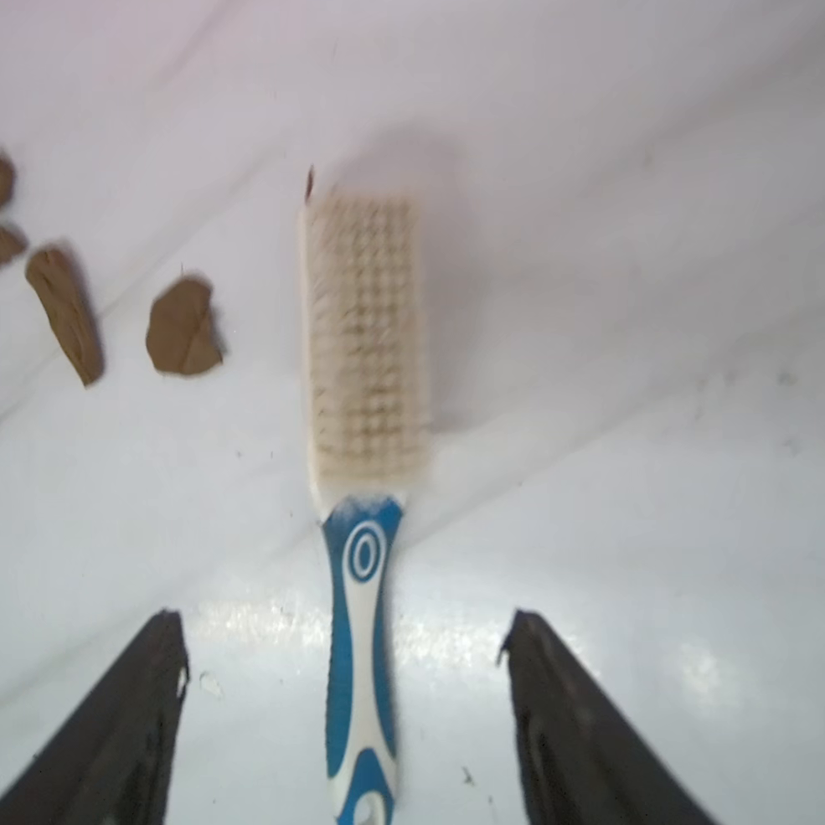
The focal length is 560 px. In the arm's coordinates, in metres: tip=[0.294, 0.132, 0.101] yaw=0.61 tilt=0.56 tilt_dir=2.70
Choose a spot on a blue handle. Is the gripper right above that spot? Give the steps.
Blue handle: at (363, 525)
Where the gripper would land: (428, 507)
Gap right in the picture ≈ -0.020 m
Gap up in the picture ≈ -0.006 m
Picture right, in the arm's axes = (cos(yaw), sin(yaw)) = (cos(0.61), sin(0.61)) = (0.820, 0.573)
Picture up, in the arm's axes = (-sin(yaw), cos(yaw)) = (-0.573, 0.820)
Move = gap right * picture right + gap up * picture up = -0.020 * (0.820, 0.573) + (-0.006) * (-0.573, 0.820) = (-0.013, -0.016) m
New position = tip + move = (0.294, 0.132) + (-0.013, -0.016) = (0.281, 0.116) m
Length of the move = sqrt((-0.013)^2 + (-0.016)^2) = 0.021 m
Lined up (within 0.02 m)? 0.021 >= 0.02, so no
